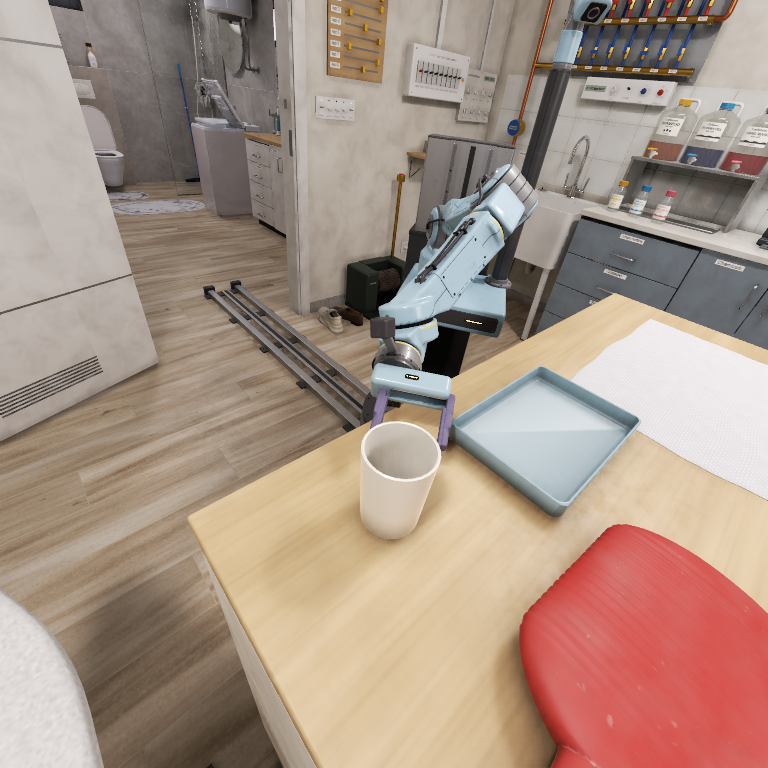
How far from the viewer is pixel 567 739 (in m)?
0.27

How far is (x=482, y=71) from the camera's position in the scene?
8.551 feet

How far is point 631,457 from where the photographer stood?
0.56 metres

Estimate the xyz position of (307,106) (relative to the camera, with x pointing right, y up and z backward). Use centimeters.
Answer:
(-40.3, 146.2, -199.6)

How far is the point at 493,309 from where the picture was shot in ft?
3.60

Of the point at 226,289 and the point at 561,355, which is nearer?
the point at 561,355

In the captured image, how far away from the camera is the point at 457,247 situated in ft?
1.93

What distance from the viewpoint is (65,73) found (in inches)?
51.99

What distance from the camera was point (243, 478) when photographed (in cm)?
153.4

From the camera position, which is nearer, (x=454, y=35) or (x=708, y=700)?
(x=708, y=700)

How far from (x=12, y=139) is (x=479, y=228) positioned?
1.64 m

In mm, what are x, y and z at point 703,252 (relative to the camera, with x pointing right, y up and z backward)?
(1519, 625, -1801)

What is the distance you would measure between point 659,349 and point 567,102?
250.5 centimetres

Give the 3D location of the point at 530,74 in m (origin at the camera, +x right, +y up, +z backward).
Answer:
(0.987, 2.085, -2.552)

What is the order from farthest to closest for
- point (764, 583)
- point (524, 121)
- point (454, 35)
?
point (524, 121), point (454, 35), point (764, 583)

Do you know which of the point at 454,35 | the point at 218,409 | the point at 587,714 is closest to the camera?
the point at 587,714

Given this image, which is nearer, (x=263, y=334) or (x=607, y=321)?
(x=607, y=321)

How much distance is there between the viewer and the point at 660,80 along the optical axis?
2128mm

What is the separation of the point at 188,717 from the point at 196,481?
754 mm

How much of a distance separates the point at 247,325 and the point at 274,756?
2054 millimetres

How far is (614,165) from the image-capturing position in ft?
7.97

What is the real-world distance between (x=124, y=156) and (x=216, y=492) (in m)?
5.43

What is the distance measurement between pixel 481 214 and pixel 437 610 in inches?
21.92
